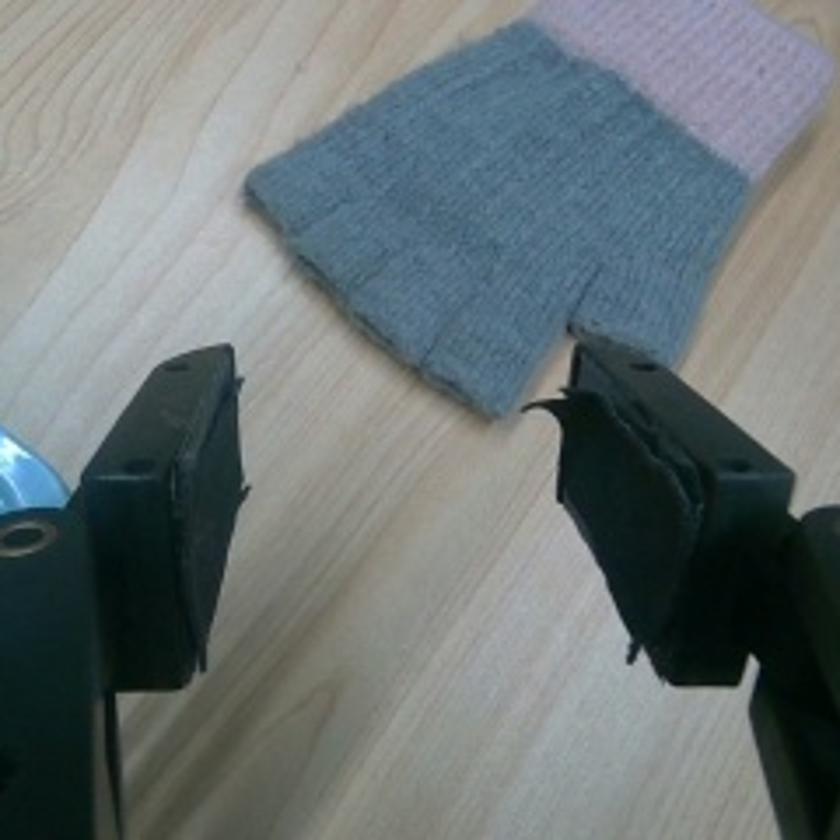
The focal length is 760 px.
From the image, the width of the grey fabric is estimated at 4 inches.
